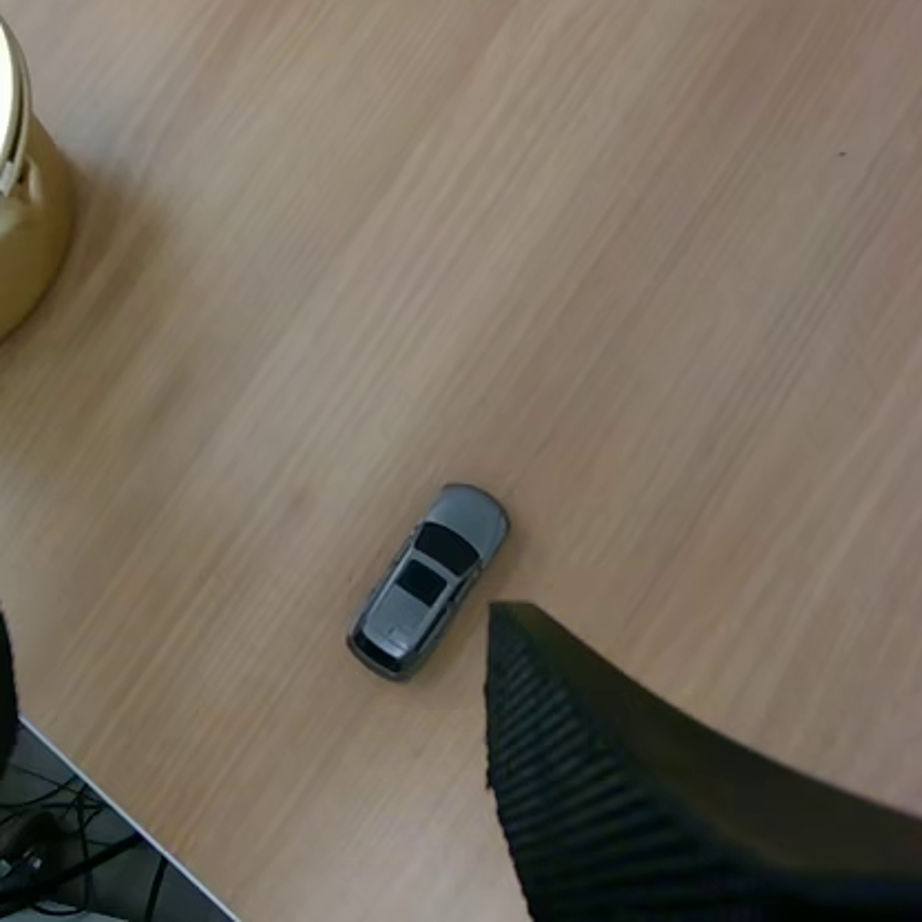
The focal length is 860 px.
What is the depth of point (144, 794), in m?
0.290
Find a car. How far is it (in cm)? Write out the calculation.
Pixel: (401, 622)
Edges: (370, 669), (486, 494)
Apparent span = sqrt((486 - 370)^2 + (669 - 494)^2) = 210 px
Real span: about 6.7 cm
Distance = focal length * real span / apparent span = 860 * 6.7 / 210 = 27.4 cm
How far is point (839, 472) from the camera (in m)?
0.271
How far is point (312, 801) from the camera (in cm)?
27.7
